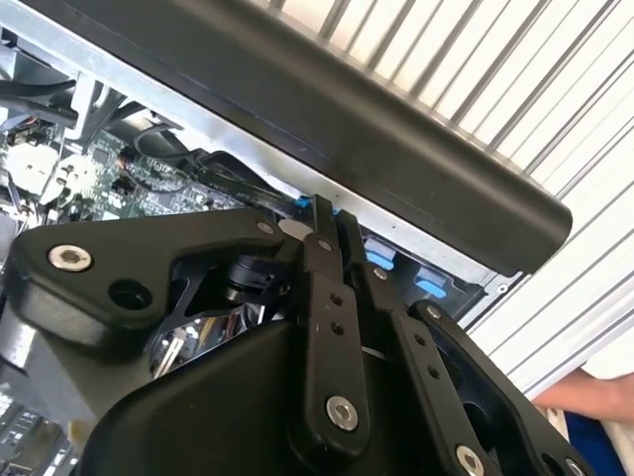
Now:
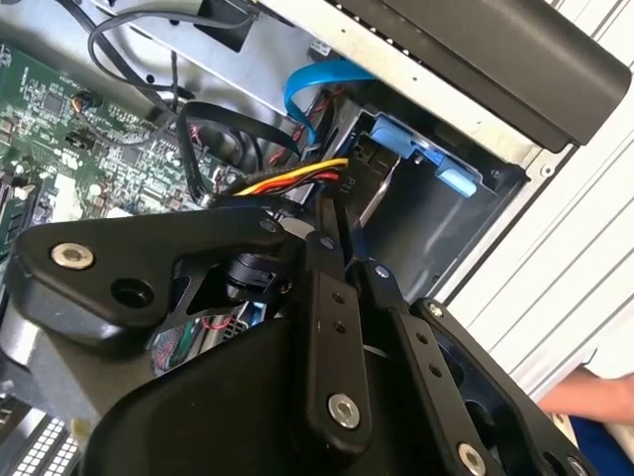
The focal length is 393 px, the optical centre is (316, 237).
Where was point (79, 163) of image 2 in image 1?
[123, 203]
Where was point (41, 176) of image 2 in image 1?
[91, 212]
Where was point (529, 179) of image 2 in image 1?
[487, 294]
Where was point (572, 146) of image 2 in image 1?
[521, 273]
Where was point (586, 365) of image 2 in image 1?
[582, 366]
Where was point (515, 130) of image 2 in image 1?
[475, 261]
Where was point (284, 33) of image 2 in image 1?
hidden
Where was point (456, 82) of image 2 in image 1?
[425, 229]
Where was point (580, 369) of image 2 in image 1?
[576, 370]
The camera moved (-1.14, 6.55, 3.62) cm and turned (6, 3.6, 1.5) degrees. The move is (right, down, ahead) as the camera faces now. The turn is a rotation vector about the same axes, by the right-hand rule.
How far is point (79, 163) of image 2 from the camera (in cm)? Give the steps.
In image 1: (123, 203)
Lens distortion: small
Corrected for the turn = (123, 203) rotated by (-6, -3.6, -1.5) degrees = (92, 249)
Disparity in y = 249 - 163 = 86 px
Pixels from centre = 249 - 237 = 12 px
Depth = (focal length * move down - pixels from centre * move ahead) / disparity = (393 * 6.55 - 12 * 3.62) / 86 = (2574.15 - 43.44) / 86 = 2530.71 / 86 = 29.4 cm
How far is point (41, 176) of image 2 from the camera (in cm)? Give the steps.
In image 1: (91, 212)
Lens distortion: small
Corrected for the turn = (91, 212) rotated by (-6, -3.6, -1.5) degrees = (57, 259)
Disparity in y = 259 - 176 = 83 px
Pixels from centre = 259 - 237 = 22 px
Depth = (focal length * move down - pixels from centre * move ahead) / disparity = (393 * 6.55 - 22 * 3.62) / 83 = (2574.15 - 79.64) / 83 = 2494.51 / 83 = 30.1 cm
